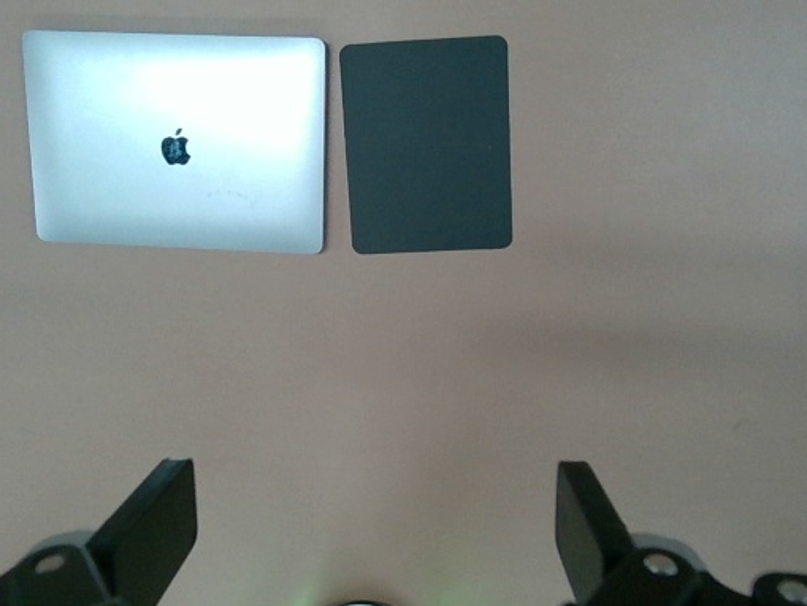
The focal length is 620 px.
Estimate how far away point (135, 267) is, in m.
0.649
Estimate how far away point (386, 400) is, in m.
0.665
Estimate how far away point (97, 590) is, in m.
0.096
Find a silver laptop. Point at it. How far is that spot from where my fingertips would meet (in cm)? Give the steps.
Where the fingertips would meet: pixel (375, 493), depth ≈ 16.4 cm
Silver laptop: pixel (172, 138), depth ≈ 61.6 cm
Forward = object depth - fingertip depth = 61.6 - 16.4 = 45.2 cm
Right of the fingertips ≈ -23.3 cm
Down from the fingertips ≈ -18.5 cm
Distance = √(forward² + right² + down²) = √(45.2² + (-23.3)² + (-18.5)²) = 54.1 cm
